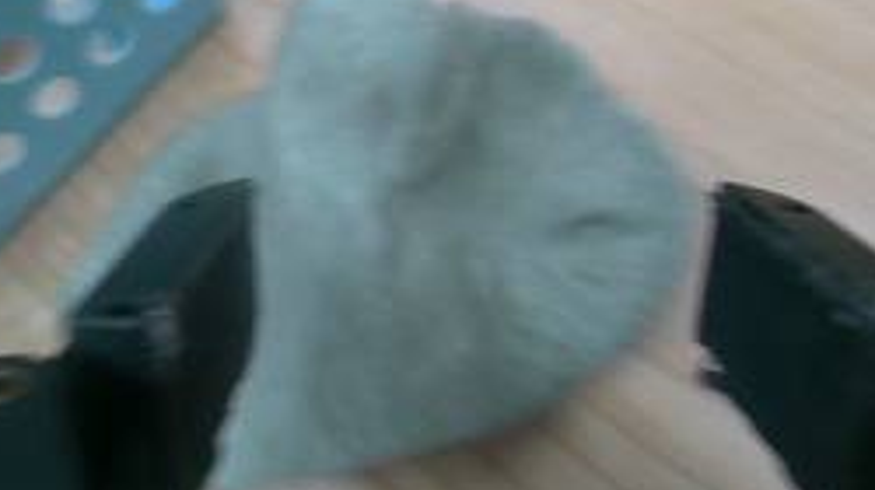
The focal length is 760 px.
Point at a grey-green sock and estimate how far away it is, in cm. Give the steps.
Position in the image: (453, 218)
Edges: (225, 104), (534, 414)
Size in pixels = √((534 − 225)² + (414 − 104)²) = 438 px
Physical size ≈ 9.3 cm
Distance from the camera = focal length × physical size ÷ size in pixels = 760 × 9.3 ÷ 438 = 16.1 cm
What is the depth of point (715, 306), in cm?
9.3
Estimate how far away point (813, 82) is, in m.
0.158
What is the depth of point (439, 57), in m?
0.156
